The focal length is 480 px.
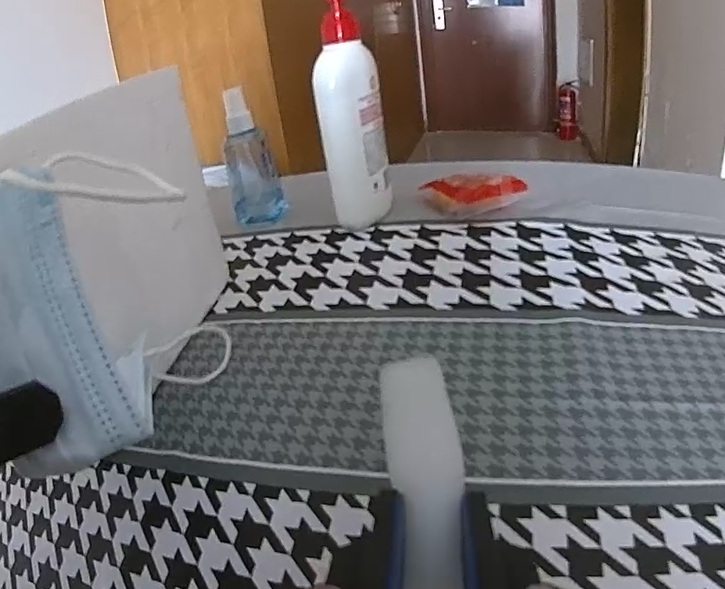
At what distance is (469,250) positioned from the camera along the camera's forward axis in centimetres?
32.1

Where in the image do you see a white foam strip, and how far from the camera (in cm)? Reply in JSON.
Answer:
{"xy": [418, 429], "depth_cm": 13.7}

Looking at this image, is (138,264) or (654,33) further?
(654,33)

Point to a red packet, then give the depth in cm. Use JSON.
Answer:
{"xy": [473, 191], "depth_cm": 35.8}

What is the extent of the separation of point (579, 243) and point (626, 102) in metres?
2.541

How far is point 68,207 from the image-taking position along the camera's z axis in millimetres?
185

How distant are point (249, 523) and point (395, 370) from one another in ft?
0.273

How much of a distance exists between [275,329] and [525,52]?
12.140ft

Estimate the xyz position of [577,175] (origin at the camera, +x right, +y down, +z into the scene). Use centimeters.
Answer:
(20.4, -12.4, 42.9)

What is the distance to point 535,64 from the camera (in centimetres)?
322.4

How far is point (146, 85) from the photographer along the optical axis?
9.24 inches

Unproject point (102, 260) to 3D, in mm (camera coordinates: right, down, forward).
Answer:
(-127, -22, 210)

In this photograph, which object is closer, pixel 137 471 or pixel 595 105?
pixel 137 471

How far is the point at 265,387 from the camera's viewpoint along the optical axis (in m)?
0.235

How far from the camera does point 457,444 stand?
132 millimetres

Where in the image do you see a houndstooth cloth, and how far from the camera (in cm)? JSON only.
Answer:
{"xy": [586, 289], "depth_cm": 26.1}

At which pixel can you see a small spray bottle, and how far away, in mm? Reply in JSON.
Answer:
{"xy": [246, 163], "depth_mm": 406}

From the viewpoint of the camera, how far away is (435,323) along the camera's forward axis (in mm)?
256

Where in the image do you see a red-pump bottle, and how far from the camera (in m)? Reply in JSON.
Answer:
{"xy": [351, 109], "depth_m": 0.331}

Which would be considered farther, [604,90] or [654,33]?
[604,90]

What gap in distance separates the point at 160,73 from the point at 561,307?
269 millimetres

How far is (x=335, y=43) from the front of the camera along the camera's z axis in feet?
1.050
